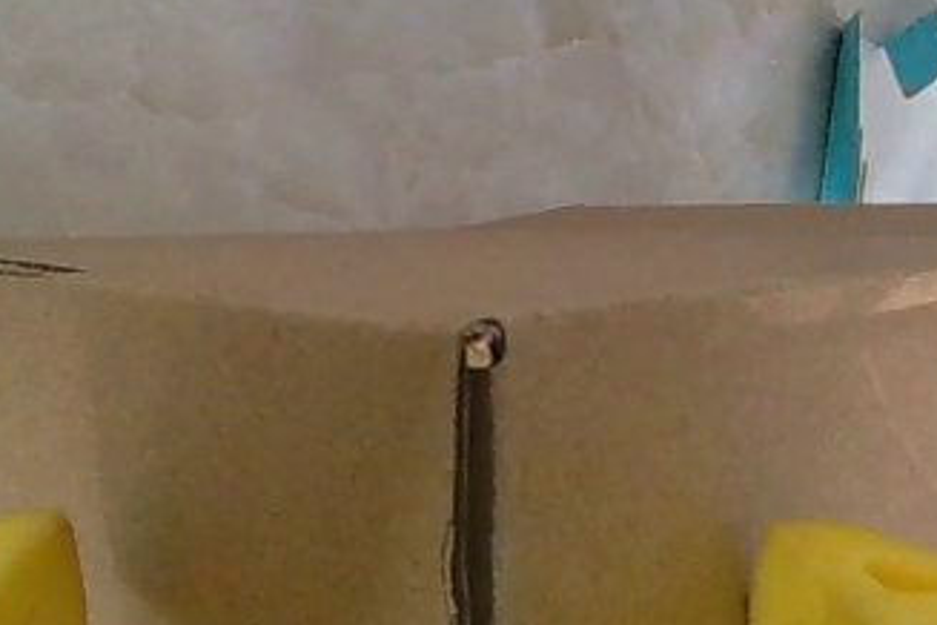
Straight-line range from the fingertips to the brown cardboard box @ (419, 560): 0.017 metres.
